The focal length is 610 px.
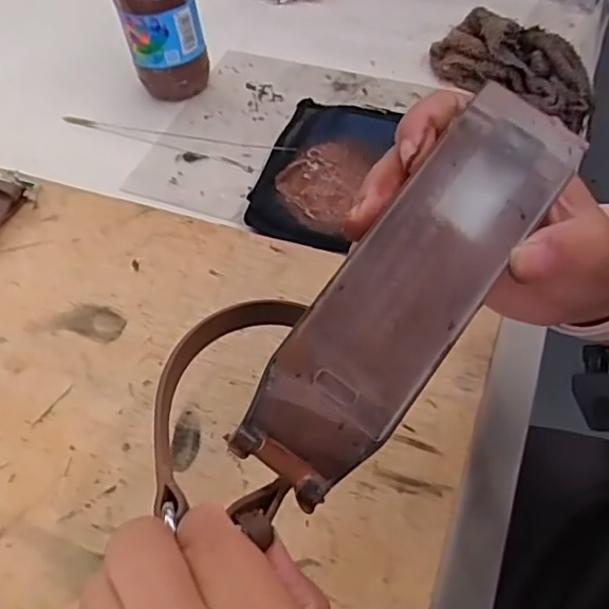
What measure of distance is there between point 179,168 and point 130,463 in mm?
281

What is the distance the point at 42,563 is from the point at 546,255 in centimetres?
27.9

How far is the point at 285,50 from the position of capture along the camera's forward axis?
0.62 m

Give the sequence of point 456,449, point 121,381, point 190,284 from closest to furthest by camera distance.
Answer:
point 456,449 → point 121,381 → point 190,284

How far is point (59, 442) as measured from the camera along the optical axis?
1.129 ft

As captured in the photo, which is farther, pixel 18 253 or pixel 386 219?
pixel 18 253

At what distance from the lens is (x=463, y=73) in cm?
55.5

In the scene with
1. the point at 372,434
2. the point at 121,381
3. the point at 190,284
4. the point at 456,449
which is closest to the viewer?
the point at 372,434

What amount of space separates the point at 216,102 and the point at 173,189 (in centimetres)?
12.3

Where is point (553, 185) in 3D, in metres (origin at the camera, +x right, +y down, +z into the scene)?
(0.088, -0.042, 0.216)

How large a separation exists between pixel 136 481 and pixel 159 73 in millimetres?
386

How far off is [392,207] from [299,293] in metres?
0.19

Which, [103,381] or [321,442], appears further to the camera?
[103,381]

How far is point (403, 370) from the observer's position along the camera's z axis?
0.20m

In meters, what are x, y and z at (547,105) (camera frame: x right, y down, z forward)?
(0.207, -0.170, 0.522)

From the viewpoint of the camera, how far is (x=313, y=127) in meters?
0.53

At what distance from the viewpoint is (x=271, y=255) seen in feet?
1.35

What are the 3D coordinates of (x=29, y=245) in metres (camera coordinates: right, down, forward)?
(-0.194, -0.041, 0.430)

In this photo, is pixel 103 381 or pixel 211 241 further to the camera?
pixel 211 241

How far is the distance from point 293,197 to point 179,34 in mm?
188

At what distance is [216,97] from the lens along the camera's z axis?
587mm

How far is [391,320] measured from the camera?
20.0 cm

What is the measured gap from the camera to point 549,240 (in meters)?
0.20
